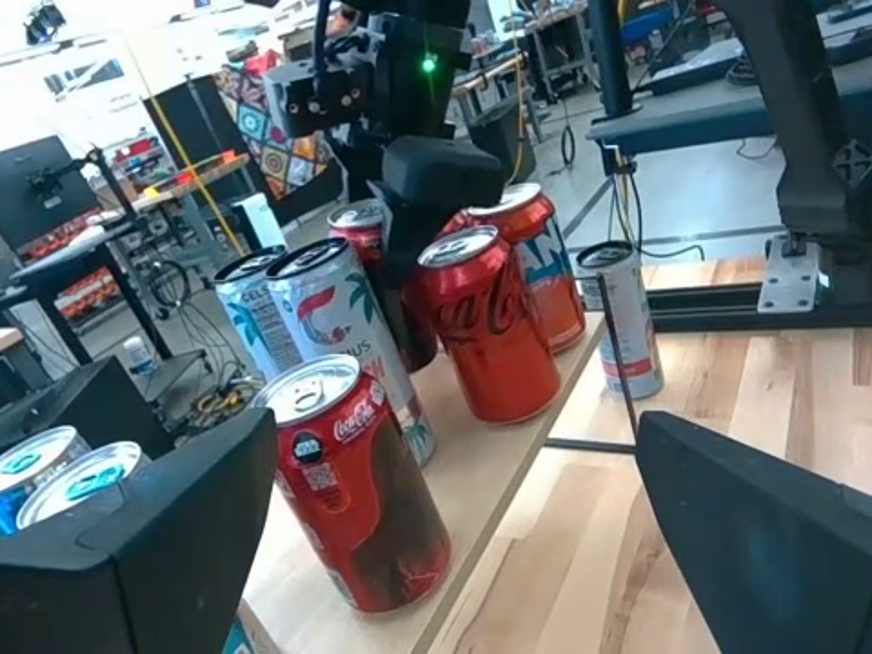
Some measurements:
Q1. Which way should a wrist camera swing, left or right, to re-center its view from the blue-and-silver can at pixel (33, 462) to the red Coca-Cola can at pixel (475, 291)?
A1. right

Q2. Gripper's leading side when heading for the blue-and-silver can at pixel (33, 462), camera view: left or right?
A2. left

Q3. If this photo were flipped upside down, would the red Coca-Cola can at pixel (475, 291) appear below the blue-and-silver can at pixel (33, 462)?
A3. yes

